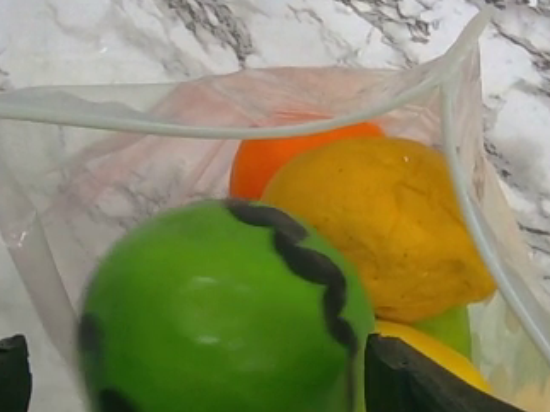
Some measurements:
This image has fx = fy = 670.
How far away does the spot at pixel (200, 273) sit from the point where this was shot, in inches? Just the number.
6.1
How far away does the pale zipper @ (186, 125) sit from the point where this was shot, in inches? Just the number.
13.4
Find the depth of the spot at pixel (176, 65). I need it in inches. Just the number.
13.8
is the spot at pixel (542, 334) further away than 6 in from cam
Yes
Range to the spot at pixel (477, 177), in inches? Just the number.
13.4
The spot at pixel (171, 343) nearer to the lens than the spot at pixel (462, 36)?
Yes
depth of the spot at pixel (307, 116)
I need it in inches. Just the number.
13.4
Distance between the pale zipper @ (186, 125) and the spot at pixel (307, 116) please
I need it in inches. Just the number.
2.4
